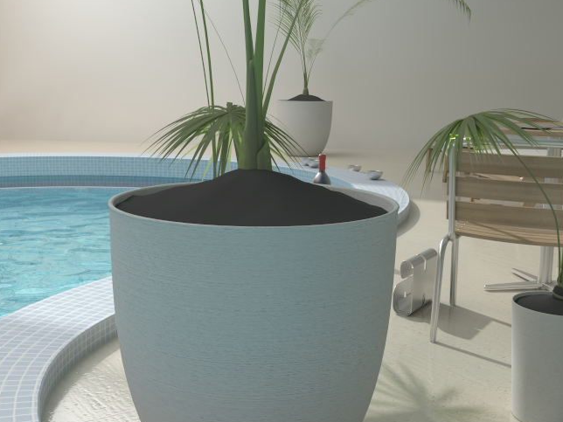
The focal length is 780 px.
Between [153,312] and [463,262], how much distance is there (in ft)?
8.89

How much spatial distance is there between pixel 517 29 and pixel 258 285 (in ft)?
28.7

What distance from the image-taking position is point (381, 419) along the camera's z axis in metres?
2.15

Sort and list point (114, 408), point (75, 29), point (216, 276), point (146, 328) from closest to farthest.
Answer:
point (216, 276) → point (146, 328) → point (114, 408) → point (75, 29)

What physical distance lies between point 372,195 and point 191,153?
7493 mm

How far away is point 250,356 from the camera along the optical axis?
1.52 metres

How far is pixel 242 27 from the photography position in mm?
10028

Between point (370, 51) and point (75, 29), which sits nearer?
point (370, 51)

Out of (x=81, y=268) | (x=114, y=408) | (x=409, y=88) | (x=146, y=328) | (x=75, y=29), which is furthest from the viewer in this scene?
(x=75, y=29)

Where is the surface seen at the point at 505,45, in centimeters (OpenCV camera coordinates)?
(268, -198, 948)

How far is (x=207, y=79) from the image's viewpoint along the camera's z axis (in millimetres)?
10227

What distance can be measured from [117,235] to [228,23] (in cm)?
879

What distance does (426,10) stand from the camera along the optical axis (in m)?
9.58

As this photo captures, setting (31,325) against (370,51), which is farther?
(370,51)

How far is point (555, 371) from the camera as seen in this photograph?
2.08m

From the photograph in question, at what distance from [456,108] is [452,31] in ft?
3.10

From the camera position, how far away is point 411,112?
32.2 feet

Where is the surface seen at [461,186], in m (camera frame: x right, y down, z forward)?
(0.63, -0.09, 2.77)

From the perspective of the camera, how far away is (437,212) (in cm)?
545

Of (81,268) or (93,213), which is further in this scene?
(93,213)

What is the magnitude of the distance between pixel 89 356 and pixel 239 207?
1156 mm

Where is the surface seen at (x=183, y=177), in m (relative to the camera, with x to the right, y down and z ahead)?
(-1.02, -0.34, 7.99)

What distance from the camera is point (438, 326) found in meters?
2.97
